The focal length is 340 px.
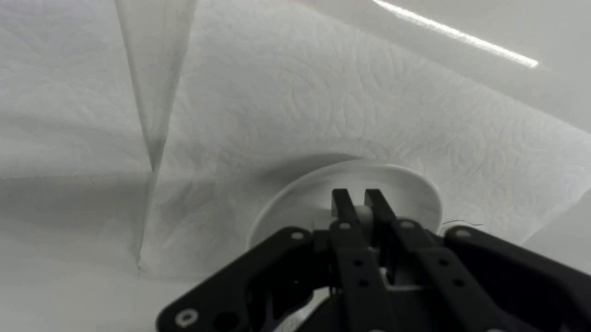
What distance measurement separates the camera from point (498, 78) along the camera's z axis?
0.171 meters

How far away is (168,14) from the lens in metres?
0.130

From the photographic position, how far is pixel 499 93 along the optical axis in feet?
0.581

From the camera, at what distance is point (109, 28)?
0.129 metres

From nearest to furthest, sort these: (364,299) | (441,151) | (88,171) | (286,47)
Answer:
(364,299) → (286,47) → (88,171) → (441,151)

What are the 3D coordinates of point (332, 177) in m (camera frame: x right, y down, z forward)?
(0.019, 0.005, 0.186)

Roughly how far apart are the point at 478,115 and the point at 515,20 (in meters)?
0.049

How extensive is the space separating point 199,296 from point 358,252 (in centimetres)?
4.7

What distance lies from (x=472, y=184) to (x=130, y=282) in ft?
0.761

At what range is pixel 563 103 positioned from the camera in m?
0.188

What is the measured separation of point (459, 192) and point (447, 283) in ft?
0.488

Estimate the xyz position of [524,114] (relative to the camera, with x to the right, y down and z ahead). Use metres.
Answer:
(0.127, -0.030, 0.189)

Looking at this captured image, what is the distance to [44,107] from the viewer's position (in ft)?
0.471

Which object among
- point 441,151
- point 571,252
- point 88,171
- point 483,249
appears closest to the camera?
point 483,249

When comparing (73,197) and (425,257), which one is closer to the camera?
(425,257)

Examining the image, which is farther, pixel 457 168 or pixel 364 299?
pixel 457 168

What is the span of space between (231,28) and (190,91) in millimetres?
33

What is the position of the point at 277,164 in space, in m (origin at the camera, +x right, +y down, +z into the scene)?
(-0.011, -0.002, 0.182)

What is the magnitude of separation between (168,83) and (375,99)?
9.6cm

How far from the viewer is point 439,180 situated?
212mm

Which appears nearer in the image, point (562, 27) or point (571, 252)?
point (562, 27)

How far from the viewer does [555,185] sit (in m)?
0.233

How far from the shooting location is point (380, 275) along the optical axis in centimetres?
9.2
